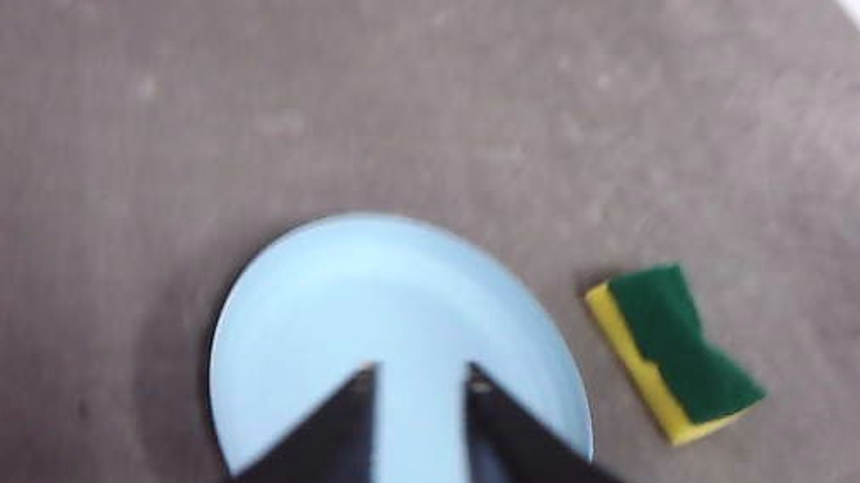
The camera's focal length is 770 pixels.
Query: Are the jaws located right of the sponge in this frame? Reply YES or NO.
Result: NO
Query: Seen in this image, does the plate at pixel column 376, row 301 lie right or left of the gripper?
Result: left
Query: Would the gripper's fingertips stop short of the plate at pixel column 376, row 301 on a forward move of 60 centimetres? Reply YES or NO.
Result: NO
